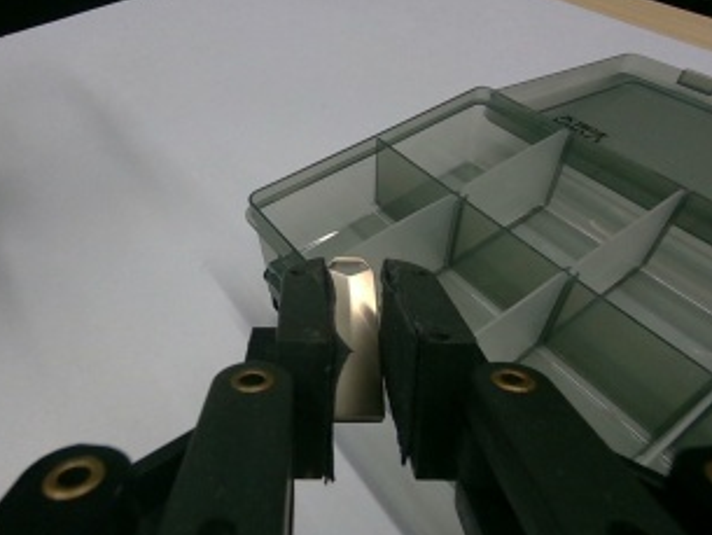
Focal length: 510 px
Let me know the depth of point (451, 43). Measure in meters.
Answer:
0.360 meters
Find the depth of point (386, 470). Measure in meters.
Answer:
0.165 meters
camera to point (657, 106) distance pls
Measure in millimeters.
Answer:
293 millimeters
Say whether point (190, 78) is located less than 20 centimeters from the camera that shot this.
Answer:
No
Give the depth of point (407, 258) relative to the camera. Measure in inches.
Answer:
7.7 inches
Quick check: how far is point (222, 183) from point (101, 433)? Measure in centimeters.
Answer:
13.8 centimeters
